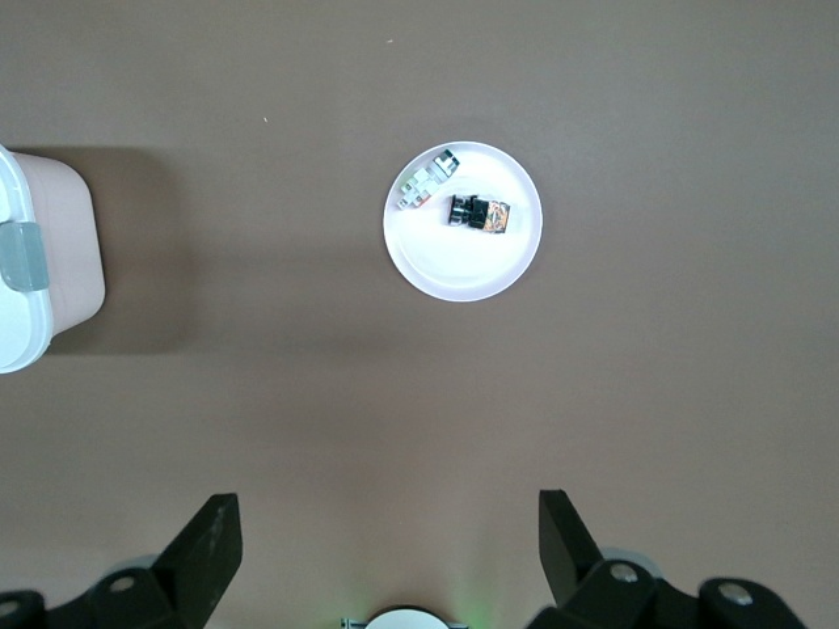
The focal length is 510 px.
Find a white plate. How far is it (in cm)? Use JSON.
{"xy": [462, 262], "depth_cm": 61.6}
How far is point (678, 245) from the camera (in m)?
0.603
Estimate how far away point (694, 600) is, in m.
0.102
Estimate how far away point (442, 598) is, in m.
0.733
